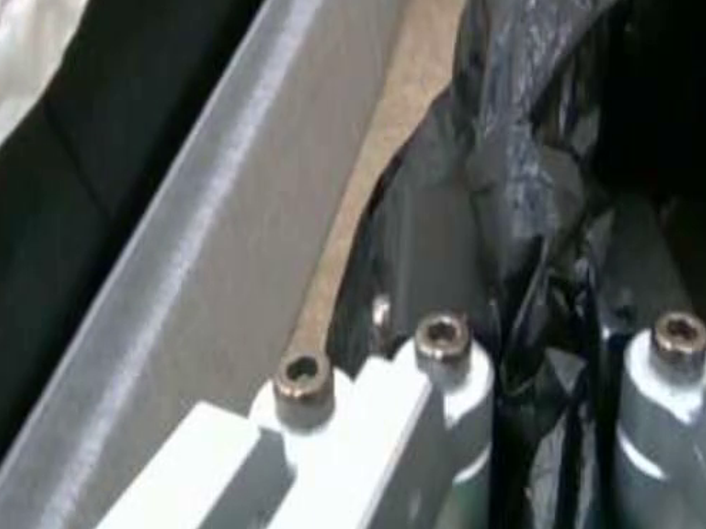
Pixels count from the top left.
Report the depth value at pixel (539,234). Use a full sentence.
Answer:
Pixel (539,234) is at a depth of 101 millimeters.
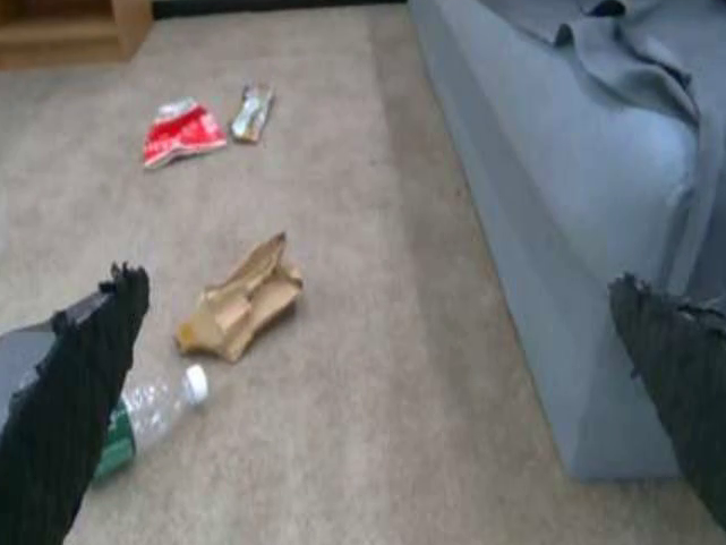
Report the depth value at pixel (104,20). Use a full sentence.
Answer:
Pixel (104,20) is at a depth of 1502 millimeters.
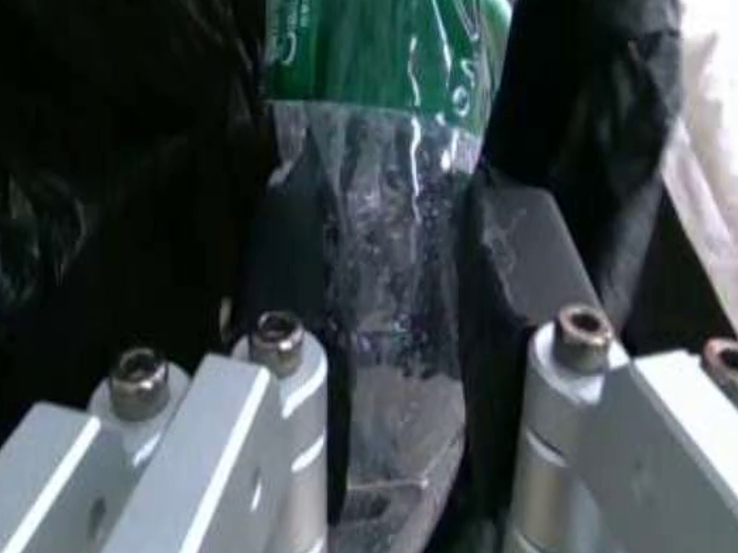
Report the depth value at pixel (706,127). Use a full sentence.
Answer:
Pixel (706,127) is at a depth of 664 millimeters.
